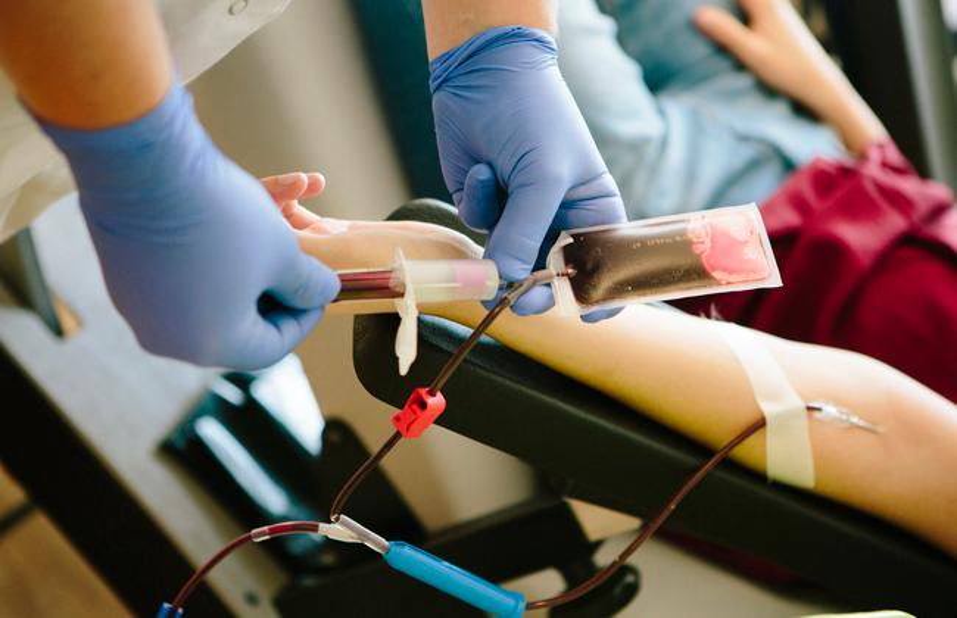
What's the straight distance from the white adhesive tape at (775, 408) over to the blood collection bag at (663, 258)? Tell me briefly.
Best guess: 121 millimetres.
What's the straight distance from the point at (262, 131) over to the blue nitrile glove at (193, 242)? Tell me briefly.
Best guess: 303 millimetres.
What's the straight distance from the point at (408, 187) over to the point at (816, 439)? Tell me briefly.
Best guess: 374 millimetres.
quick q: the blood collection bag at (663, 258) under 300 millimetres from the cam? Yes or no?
No
